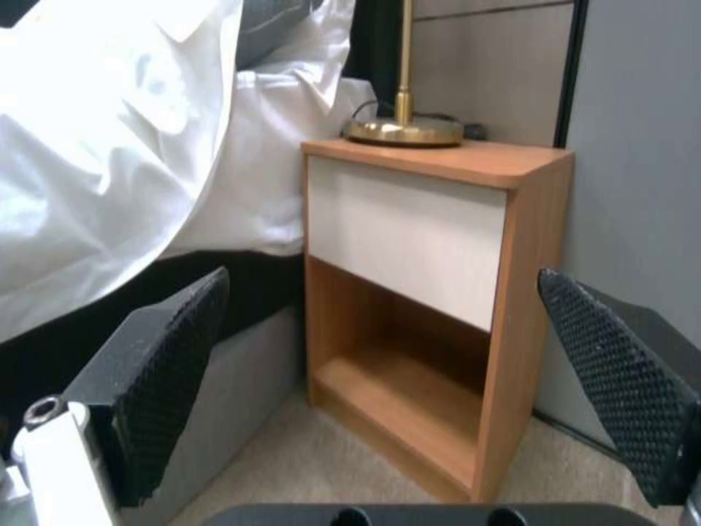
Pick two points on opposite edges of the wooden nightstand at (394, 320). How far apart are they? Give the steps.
Actual size ≈ 47.4 cm
Edge pixels: (306, 319), (545, 324)
Apparent size = √((545 − 306)² + (324 − 319)²) = 239 px
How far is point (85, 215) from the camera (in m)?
0.38
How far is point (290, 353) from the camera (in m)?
0.81
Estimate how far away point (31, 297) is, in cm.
36.5
